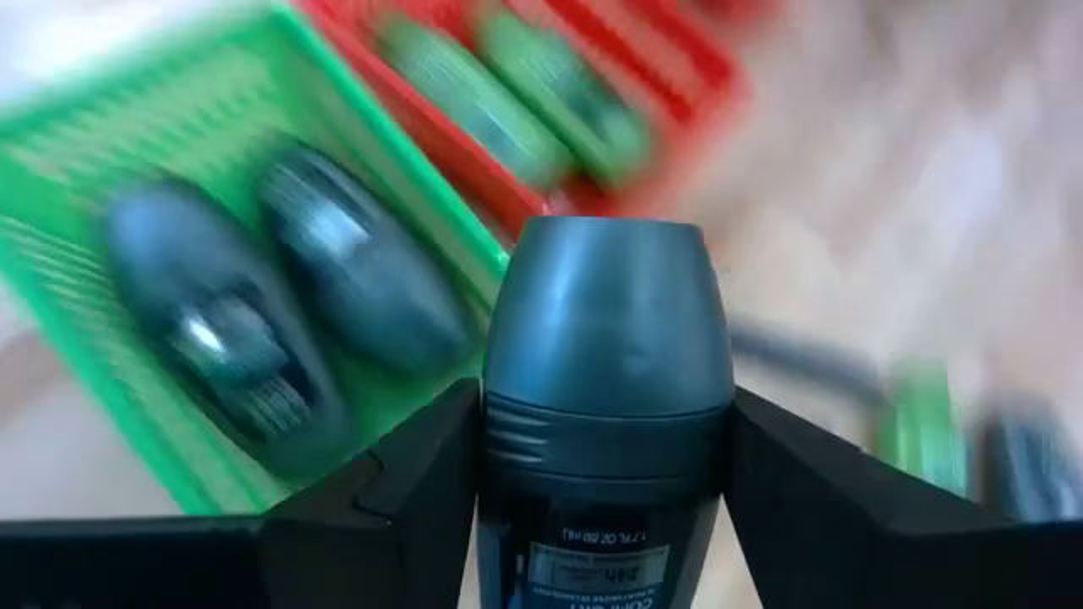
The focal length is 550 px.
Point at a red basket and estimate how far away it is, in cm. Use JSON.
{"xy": [648, 49], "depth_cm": 24.0}
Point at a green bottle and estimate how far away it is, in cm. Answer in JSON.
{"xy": [544, 70], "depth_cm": 23.5}
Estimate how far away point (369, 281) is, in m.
0.18
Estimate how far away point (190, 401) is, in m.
0.17
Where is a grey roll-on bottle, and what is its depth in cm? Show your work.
Pixel: (606, 356)
Edge pixels: (486, 410), (721, 420)
Span in pixels = sqrt((721 - 486)**2 + (420 - 410)**2) = 235 px
Actual span ~ 3.9 cm
Depth = focal length * actual span / span in pixels = 550 * 3.9 / 235 = 9.1 cm
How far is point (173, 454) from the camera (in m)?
0.16
